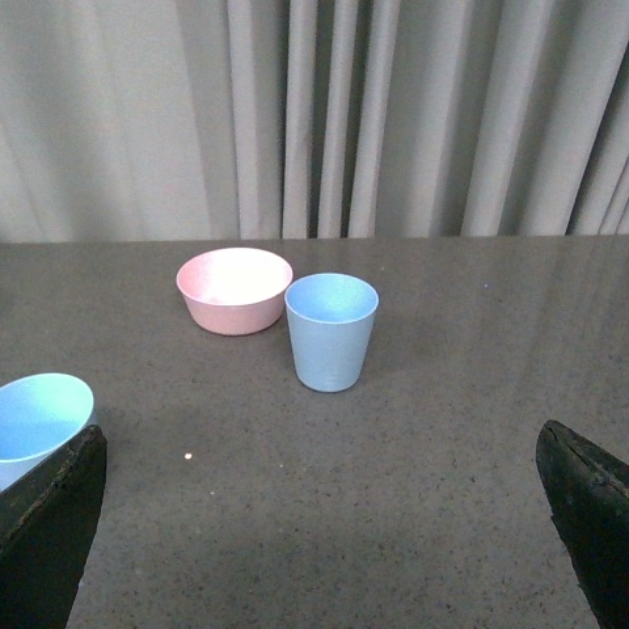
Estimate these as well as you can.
[request] For the blue cup near [330, 307], what's the left/right correction for the gripper? Reply in plain English.
[reply] It comes to 1.6 in right.
[request] Along the line the hand is pointing, how far ahead of the fingertips does the blue cup near [330, 307] lie? Reply in plain English.
[reply] Roughly 13.3 in ahead of the tips.
